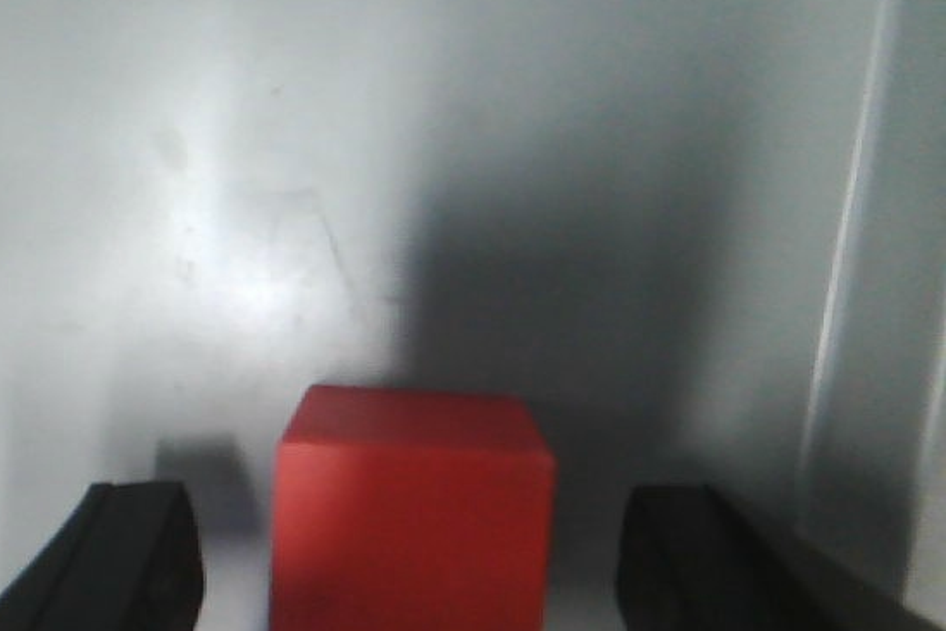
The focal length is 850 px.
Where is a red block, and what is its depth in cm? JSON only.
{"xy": [412, 518], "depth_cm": 11.0}
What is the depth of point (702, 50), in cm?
12.9
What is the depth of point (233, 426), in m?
0.141
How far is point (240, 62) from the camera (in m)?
0.132
